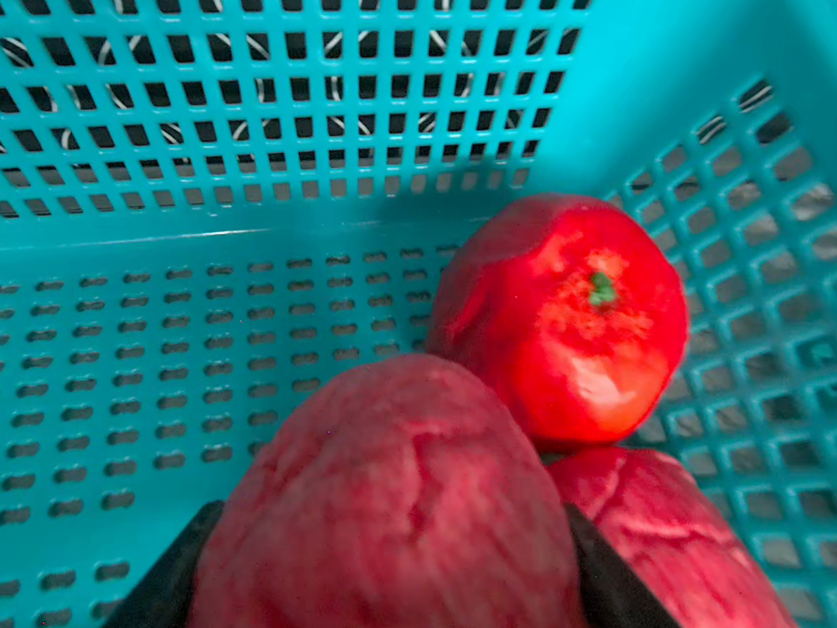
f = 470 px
Operator: does the tool need to go right to center on the glossy red apple at [563, 320]
(A) No
(B) Yes
Robot: B
Operator: what in-plane offset gets the end effector aligned with the mottled apple at [383, 454] in the wrist cam view
(A) left 0.2 centimeters and down 3.4 centimeters
(B) left 0.2 centimeters and up 3.4 centimeters
Robot: B
Operator: quick one: wrist camera frame, up or down for the fingers to point at the glossy red apple at [563, 320]
(A) down
(B) up
Robot: B
Operator: Along the gripper's forward direction, how far do the fingertips have left to the glossy red apple at [563, 320]?
(A) 22.9 centimeters
(B) 12.3 centimeters
(C) 6.6 centimeters
(D) 3.6 centimeters
Robot: D
